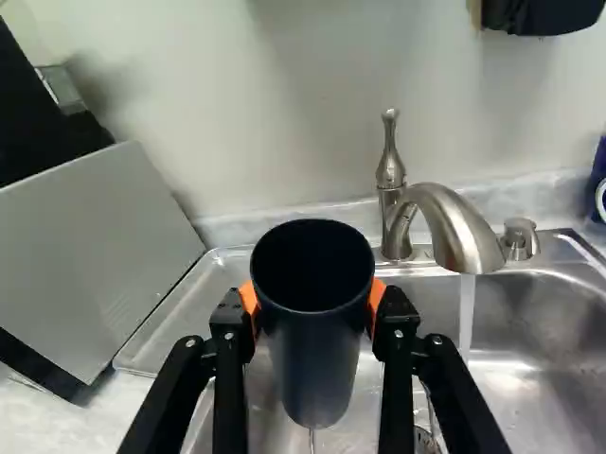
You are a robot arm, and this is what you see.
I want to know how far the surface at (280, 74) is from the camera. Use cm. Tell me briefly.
Seen from the camera, the surface at (280, 74) lies at a depth of 40.6 cm.

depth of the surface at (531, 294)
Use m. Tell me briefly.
Measured from the camera, the surface at (531, 294) is 0.367 m away.

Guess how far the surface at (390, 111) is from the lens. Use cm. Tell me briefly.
Along the camera's viewing axis, the surface at (390, 111) is 29.1 cm out.

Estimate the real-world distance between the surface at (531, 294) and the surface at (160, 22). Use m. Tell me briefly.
The surface at (160, 22) lies at a distance from the surface at (531, 294) of about 0.794 m.

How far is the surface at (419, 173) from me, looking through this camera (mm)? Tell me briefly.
In camera coordinates, the surface at (419, 173) has a depth of 460 mm.

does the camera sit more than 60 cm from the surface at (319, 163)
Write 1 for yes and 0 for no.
0

